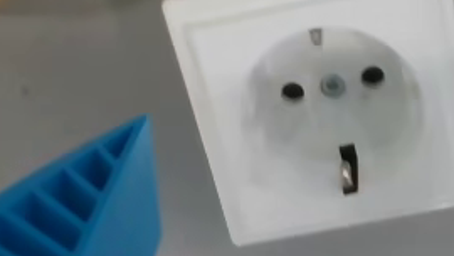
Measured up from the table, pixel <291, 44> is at 4.1 cm.
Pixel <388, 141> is 4.1 cm above the table.
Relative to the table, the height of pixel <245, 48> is 4.7 cm.
